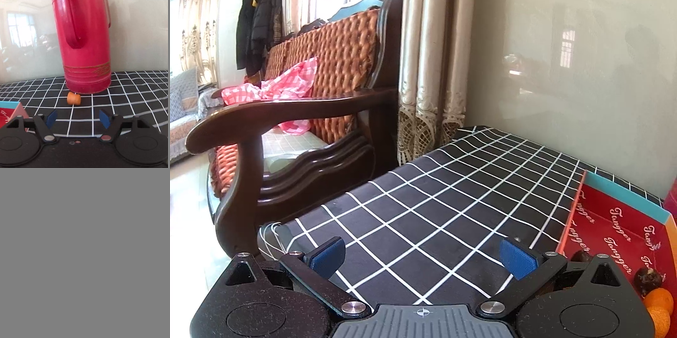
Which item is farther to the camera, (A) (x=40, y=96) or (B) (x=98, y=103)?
(A) (x=40, y=96)

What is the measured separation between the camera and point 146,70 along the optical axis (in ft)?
1.198

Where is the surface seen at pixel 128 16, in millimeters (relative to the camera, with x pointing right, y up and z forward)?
(172, 253, 266)

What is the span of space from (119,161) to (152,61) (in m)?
0.444

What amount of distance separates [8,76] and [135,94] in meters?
0.565

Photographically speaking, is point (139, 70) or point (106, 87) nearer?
point (106, 87)

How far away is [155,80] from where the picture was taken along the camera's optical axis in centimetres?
27.6

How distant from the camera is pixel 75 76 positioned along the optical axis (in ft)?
0.796

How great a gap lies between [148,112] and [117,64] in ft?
0.767

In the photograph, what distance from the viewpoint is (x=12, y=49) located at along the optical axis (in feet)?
1.083

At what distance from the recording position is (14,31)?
0.291 m

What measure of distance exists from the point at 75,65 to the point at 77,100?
0.278ft

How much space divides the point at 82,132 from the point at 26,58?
1.229 feet

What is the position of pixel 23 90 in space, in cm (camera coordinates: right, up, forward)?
(-22.3, -2.2, 30.3)

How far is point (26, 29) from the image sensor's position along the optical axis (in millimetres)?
295

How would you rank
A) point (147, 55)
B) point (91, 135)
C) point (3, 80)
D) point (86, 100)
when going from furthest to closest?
1. point (3, 80)
2. point (147, 55)
3. point (86, 100)
4. point (91, 135)

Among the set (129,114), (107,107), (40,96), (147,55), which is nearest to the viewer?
(129,114)

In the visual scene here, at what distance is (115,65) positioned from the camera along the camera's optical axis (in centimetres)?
36.3

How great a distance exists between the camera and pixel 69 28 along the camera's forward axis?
15.5 cm

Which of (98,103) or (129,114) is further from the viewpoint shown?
(98,103)

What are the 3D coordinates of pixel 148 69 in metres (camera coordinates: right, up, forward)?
(0.290, 0.069, 0.361)

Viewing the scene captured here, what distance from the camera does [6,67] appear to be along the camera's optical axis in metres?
0.369

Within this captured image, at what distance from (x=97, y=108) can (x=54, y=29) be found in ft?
1.003
